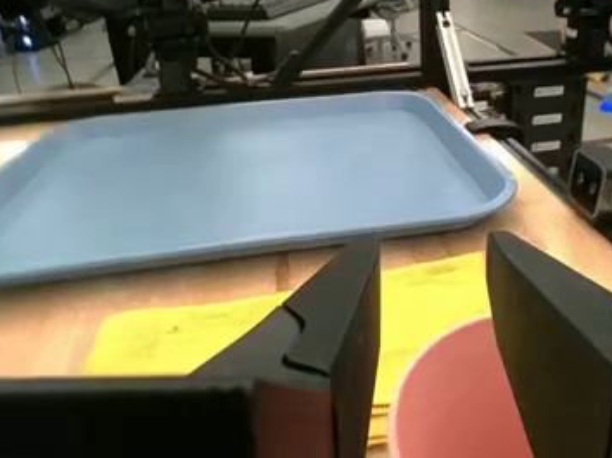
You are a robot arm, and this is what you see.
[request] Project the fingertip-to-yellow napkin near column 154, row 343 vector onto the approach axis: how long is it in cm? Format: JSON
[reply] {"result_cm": 15.0}
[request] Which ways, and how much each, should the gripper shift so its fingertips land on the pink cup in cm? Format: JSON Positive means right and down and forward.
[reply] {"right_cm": 1.3, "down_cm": 7.3, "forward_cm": 3.3}
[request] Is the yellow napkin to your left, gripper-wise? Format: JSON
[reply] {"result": true}
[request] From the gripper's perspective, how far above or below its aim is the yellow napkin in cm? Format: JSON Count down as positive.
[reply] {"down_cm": 14.3}
